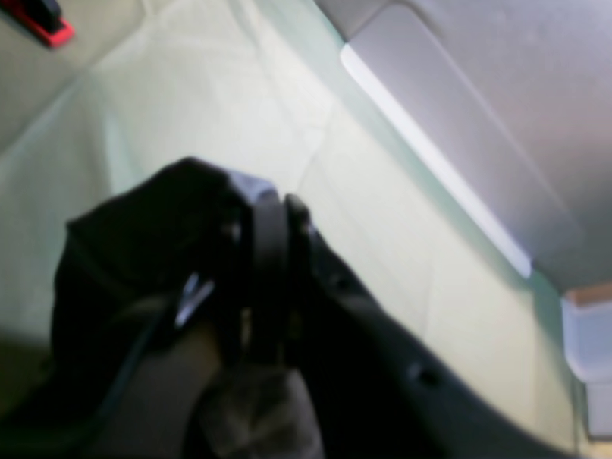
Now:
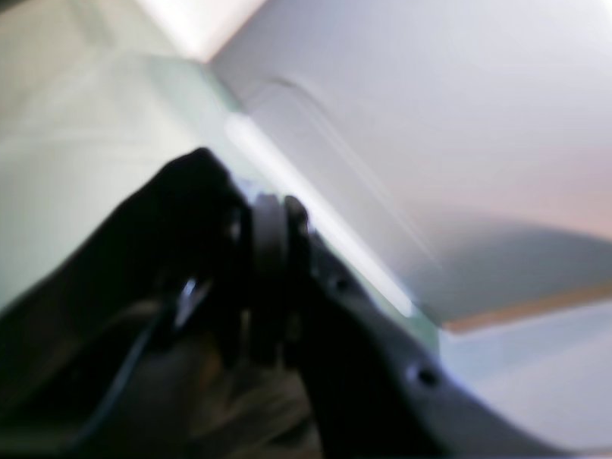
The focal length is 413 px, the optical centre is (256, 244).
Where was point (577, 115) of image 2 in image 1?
out of view
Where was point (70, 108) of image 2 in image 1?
[194, 18]
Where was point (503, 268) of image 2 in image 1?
out of view
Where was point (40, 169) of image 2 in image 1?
[169, 70]
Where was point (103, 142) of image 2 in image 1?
[223, 53]
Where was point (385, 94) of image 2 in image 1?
[518, 10]
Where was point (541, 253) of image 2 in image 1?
out of view
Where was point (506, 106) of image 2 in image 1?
out of view
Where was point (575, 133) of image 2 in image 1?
out of view
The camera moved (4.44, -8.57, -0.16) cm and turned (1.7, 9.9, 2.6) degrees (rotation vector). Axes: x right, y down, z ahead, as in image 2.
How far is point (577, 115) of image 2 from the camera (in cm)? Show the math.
Same point in image 1: out of view, so can't triangulate
Depth ≈ 55.0 cm
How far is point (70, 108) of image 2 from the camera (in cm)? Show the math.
Same point in image 1: (194, 18)
Lens distortion: small
With the camera's turn undone = (194, 18) rotated by (-1.7, -9.9, -2.6) degrees = (110, 29)
Shift in y = 29 - 108 = -79 px
Pixels from centre = 29 - 244 = -215 px
Depth = (focal length · move down - pixels from centre · move ahead) / shift = (413 · (-8.57) - (-215) · (-0.16)) / (-79) = (-3539.41 - 34.4) / (-79) = -3573.81 / (-79) = 45.2 cm
